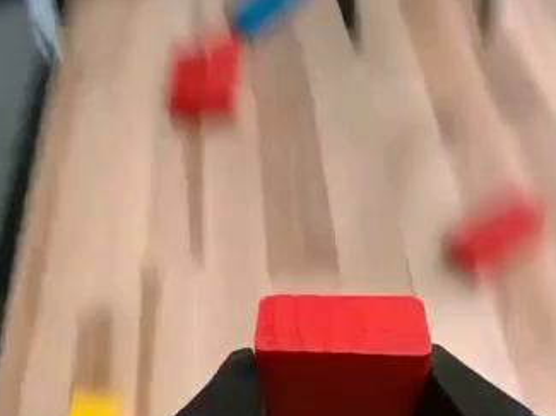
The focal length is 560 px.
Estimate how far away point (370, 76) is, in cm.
44.6
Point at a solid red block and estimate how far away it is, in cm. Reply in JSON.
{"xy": [486, 242], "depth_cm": 33.5}
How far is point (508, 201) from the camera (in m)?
0.35
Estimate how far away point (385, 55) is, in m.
0.46
